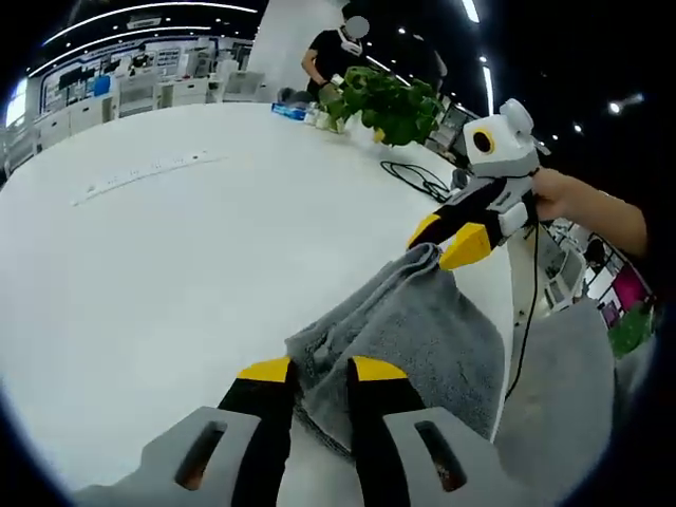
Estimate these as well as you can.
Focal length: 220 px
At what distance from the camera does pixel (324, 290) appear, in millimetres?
210
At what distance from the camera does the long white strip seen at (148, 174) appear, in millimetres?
241
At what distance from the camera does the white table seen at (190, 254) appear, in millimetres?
184
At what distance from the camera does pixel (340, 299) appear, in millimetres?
209
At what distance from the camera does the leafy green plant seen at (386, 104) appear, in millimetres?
507
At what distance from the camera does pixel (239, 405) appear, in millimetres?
64
